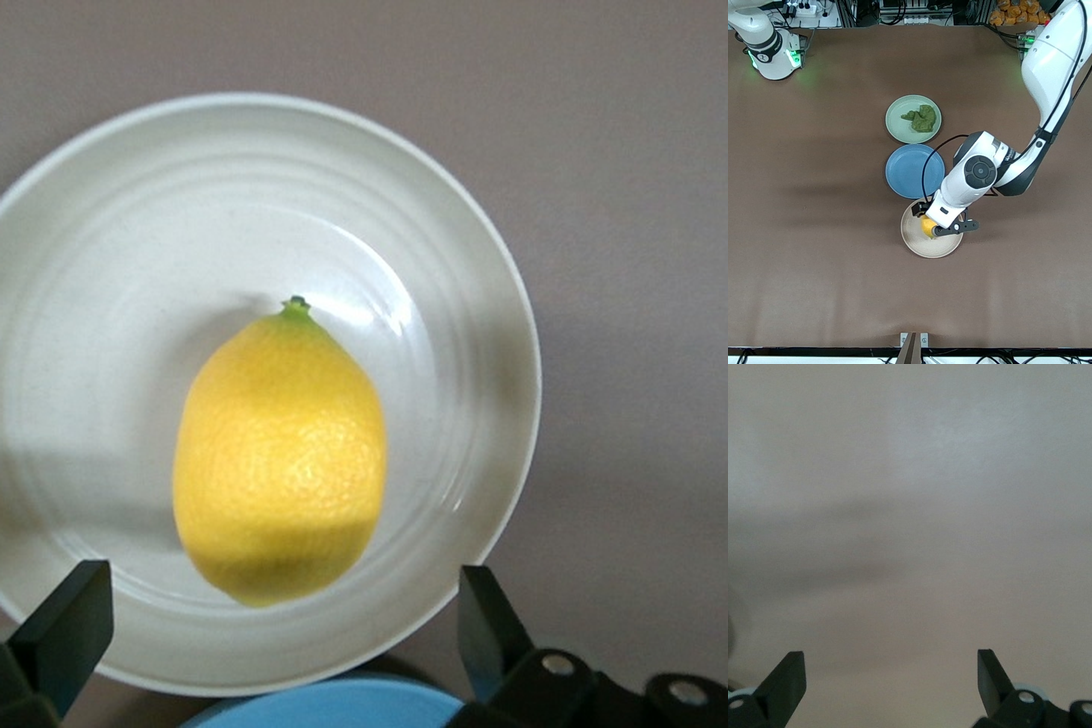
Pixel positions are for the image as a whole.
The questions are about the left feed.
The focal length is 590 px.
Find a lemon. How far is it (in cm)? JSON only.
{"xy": [279, 455], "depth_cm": 15.5}
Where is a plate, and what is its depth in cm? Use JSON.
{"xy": [62, 379], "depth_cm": 18.8}
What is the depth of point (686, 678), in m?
0.10
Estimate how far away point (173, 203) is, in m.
0.18
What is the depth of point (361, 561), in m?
0.22
